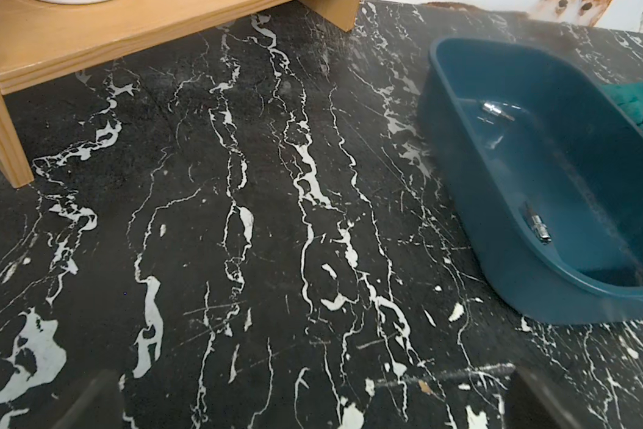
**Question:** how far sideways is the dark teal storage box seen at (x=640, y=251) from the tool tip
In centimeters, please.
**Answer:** right 25.0

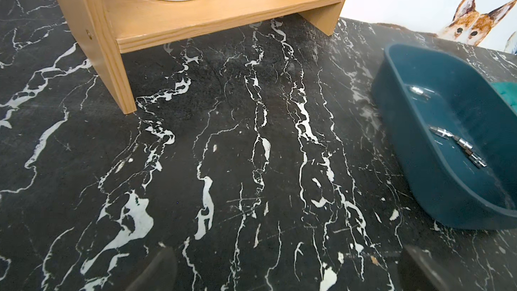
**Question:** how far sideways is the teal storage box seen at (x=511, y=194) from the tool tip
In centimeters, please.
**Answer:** right 27.2

